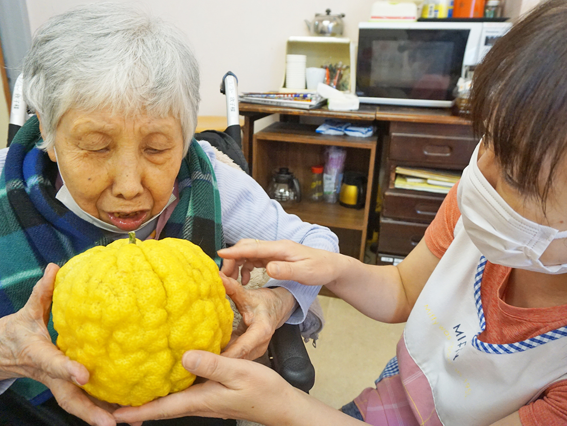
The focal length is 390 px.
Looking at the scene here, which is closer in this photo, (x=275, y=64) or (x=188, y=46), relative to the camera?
(x=188, y=46)

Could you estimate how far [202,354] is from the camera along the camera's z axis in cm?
60

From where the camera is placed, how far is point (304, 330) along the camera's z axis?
1150mm

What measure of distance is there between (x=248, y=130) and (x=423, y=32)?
116cm

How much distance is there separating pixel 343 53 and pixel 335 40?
18 cm

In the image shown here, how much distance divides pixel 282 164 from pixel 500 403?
2223mm

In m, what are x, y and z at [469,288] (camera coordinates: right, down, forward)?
(0.46, 0.19, 0.96)

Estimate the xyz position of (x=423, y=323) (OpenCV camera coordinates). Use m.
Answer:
(0.37, 0.29, 1.03)

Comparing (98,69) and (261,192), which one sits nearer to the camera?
(98,69)

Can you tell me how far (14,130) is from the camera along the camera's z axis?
1.21 metres

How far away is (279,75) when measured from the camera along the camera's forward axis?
2.82m

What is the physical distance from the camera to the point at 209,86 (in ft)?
9.64

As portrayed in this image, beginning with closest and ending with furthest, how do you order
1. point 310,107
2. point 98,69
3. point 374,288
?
1. point 98,69
2. point 374,288
3. point 310,107

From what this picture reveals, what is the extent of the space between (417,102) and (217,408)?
7.06ft

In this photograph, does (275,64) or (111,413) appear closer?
(111,413)

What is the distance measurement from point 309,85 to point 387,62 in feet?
1.76

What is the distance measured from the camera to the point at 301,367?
0.85 meters

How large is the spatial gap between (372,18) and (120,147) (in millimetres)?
2023

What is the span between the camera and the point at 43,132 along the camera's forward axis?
0.89 metres

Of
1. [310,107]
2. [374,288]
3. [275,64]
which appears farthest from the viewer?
[275,64]

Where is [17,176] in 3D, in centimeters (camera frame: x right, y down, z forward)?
(-65, -9, 95)

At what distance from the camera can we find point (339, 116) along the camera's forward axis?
2205mm

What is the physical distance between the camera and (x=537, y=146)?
0.55 metres
